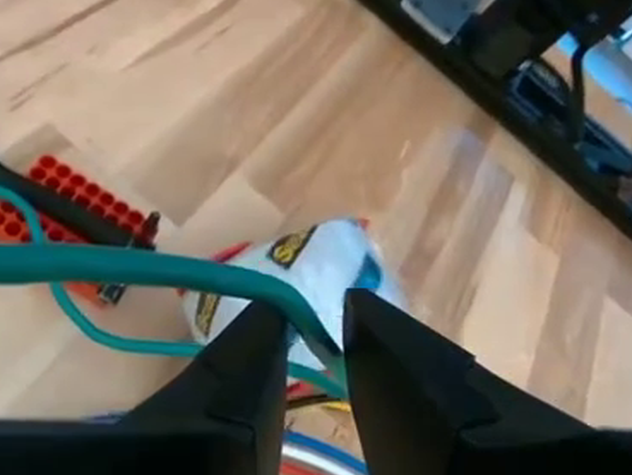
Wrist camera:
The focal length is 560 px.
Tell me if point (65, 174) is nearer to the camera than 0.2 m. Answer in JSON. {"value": false}
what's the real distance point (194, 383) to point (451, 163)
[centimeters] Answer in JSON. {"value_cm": 37.8}
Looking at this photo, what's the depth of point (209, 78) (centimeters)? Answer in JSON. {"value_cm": 33.7}
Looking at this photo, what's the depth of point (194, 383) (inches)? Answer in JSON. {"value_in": 2.6}
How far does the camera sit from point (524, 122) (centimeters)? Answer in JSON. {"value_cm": 46.7}
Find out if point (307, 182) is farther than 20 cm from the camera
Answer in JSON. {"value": true}
